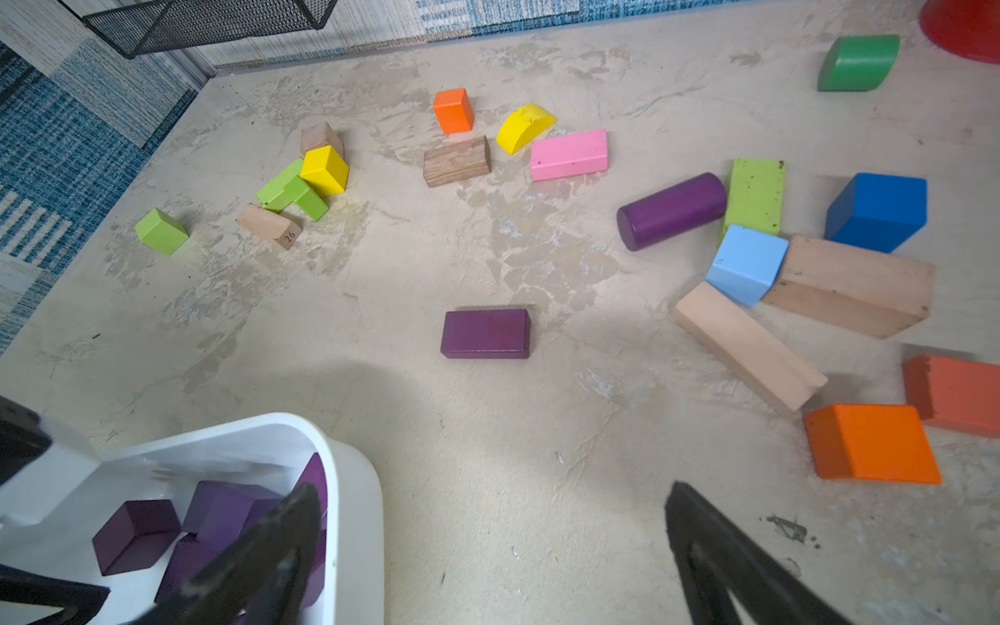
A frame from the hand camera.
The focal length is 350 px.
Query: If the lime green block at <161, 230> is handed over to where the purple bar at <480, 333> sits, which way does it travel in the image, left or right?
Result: right
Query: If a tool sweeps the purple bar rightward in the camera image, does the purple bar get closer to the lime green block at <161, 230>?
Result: no
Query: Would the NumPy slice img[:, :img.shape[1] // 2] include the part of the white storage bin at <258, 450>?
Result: yes
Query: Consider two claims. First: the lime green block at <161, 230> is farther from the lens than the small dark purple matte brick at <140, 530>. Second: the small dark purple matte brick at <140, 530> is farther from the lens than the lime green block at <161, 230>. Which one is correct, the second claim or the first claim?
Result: the first claim
